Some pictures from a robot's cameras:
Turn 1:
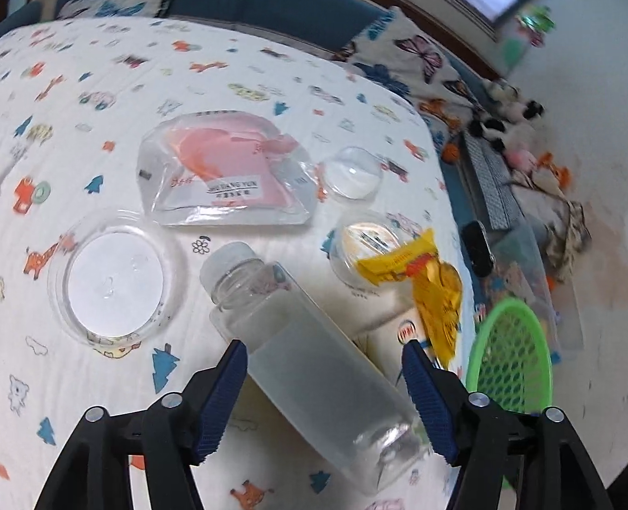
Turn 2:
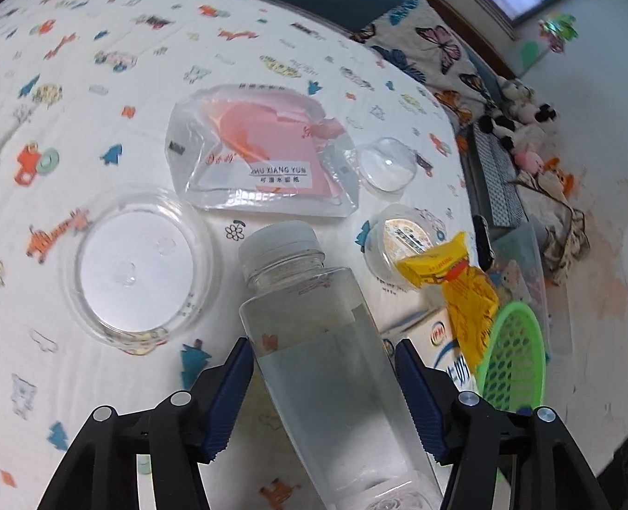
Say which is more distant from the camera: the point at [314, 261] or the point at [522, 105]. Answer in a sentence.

The point at [522, 105] is the more distant one.

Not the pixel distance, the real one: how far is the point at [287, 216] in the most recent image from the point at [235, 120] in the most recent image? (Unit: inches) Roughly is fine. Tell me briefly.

Best guess: 3 in.

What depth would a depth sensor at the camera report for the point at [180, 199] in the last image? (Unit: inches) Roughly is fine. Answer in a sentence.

It's roughly 7 in from the lens.

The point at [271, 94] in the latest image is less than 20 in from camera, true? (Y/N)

Y.

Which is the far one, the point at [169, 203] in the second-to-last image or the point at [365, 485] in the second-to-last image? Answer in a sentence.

I think the point at [169, 203] in the second-to-last image.

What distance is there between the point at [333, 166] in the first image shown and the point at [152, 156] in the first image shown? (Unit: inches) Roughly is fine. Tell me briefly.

Roughly 7 in.

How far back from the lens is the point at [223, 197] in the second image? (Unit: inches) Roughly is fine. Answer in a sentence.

It's roughly 6 in from the lens.

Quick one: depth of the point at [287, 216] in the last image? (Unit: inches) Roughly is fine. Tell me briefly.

About 8 in from the camera.

